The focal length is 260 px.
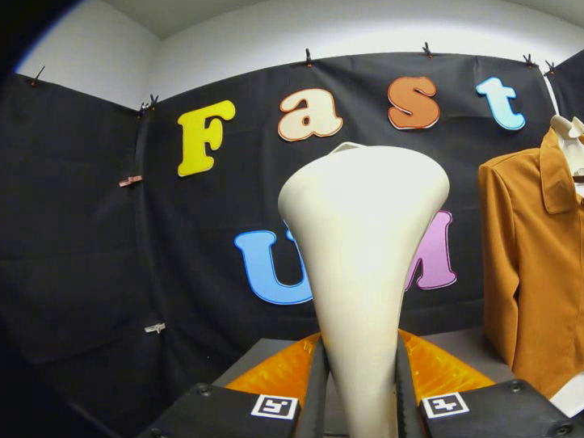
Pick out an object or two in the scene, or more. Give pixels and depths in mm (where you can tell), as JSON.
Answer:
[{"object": "orange-brown button-up shirt", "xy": [569, 263], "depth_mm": 245}, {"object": "cream-white garment steamer", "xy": [359, 256], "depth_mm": 115}, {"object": "white hanger", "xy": [577, 151]}]

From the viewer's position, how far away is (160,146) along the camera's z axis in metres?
1.060

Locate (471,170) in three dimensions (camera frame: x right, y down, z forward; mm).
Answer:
(647, -214, 794)

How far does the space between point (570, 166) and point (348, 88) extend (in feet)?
2.790

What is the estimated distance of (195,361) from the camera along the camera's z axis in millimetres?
1054

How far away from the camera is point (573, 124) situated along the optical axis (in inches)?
9.50

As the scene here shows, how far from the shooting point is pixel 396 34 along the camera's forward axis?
875 millimetres

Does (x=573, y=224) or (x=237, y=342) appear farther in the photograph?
(x=237, y=342)

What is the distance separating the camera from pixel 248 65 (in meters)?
1.005

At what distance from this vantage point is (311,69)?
3.044 feet

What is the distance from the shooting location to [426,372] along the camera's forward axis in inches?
3.13

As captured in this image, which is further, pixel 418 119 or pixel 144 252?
pixel 144 252

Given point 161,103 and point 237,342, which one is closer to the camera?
point 237,342

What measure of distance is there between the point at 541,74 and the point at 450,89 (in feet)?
2.252

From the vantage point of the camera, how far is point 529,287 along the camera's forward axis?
0.272m

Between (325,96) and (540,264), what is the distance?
0.939m

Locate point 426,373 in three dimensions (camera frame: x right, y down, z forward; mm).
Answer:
(49, 72, 78)

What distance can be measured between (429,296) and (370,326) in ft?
2.854
